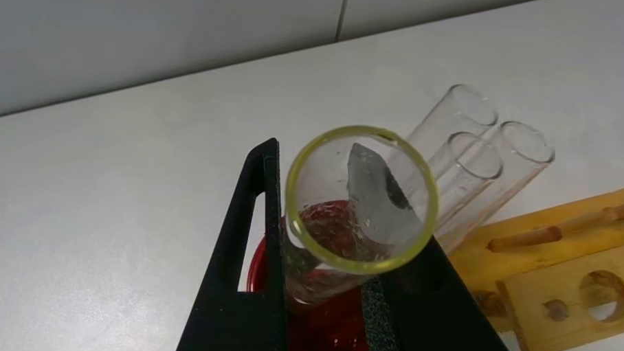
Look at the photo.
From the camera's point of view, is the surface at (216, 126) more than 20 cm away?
Yes.
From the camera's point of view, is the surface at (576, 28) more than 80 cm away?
No.
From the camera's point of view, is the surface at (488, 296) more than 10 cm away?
Yes.
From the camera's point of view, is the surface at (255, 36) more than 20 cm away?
Yes.
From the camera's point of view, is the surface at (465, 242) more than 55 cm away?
No.
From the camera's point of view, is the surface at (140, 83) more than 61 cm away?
No.
